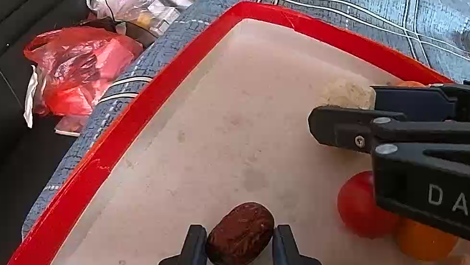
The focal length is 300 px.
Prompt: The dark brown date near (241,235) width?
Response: 2.0 centimeters

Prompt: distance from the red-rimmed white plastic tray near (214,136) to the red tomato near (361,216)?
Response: 8.6 centimeters

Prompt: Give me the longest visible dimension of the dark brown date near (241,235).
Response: 3.1 centimeters

